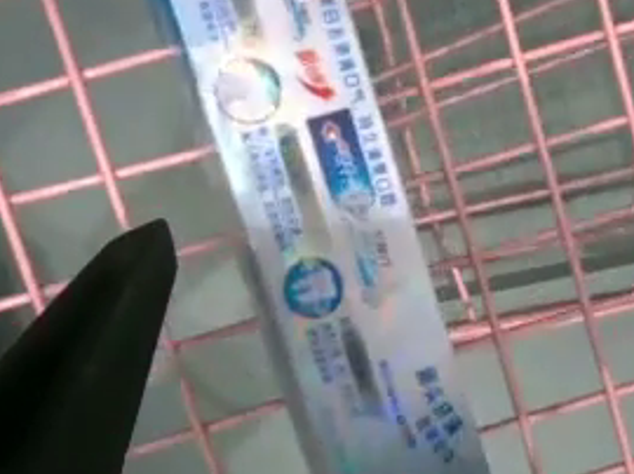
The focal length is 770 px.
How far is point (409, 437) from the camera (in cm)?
15.7
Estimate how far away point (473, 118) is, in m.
0.777
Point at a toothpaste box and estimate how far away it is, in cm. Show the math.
Location: (327, 226)
Opposite edges: (240, 214), (395, 167)
Size in the image = √((395 - 240)² + (214 - 167)²) = 162 px
Physical size ≈ 3.2 cm
Distance from the camera = focal length × physical size / size in the image = 770 × 3.2 / 162 = 15.2 cm
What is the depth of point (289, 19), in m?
0.148
